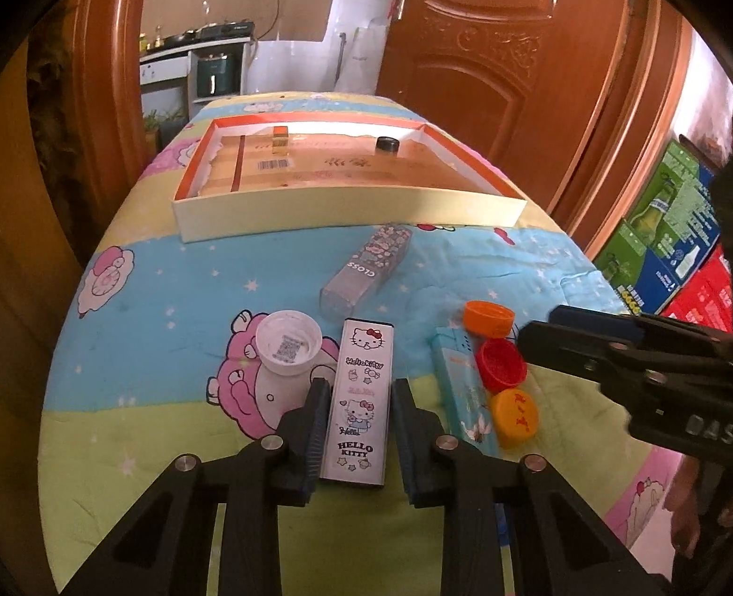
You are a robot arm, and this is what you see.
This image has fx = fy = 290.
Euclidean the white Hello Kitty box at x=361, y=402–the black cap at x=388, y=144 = 32.4 centimetres.
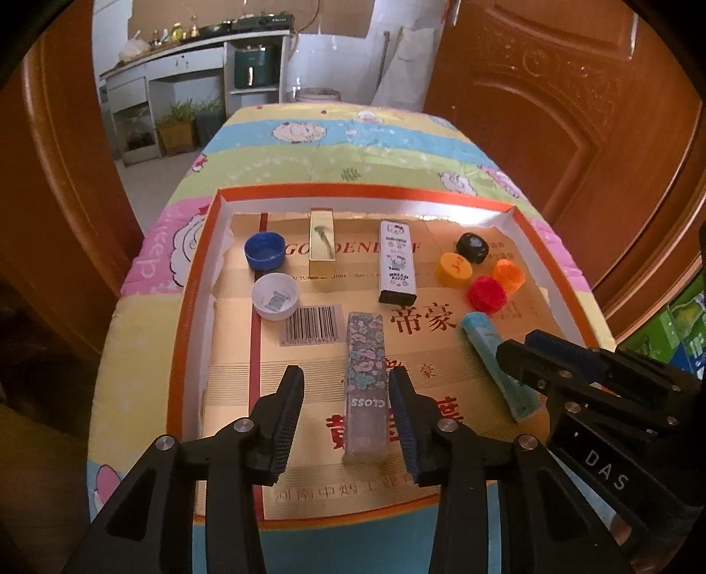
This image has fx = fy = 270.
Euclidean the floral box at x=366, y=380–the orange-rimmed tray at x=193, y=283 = 11.5 centimetres.
